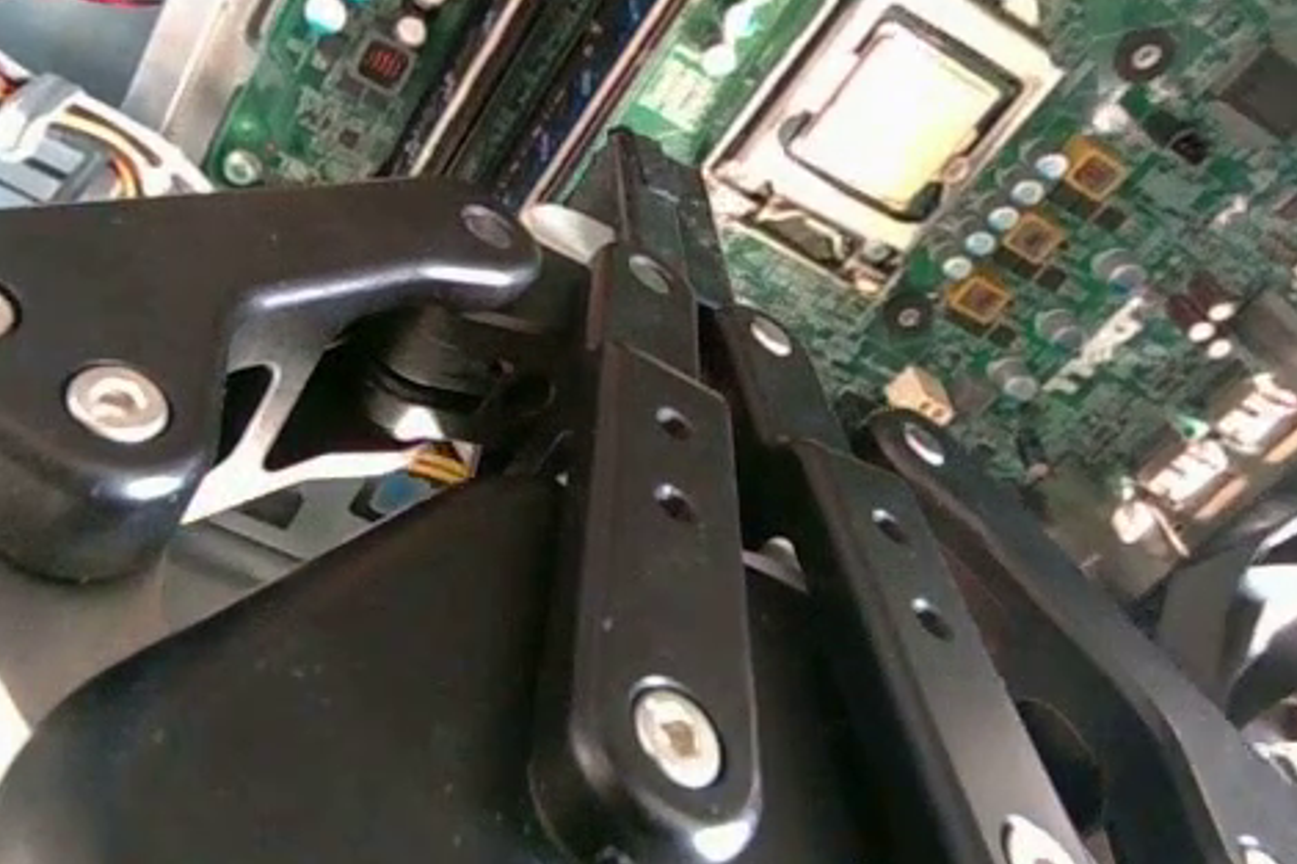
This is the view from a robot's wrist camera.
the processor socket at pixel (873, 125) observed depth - 23 centimeters.
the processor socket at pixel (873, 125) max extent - 7 centimeters.
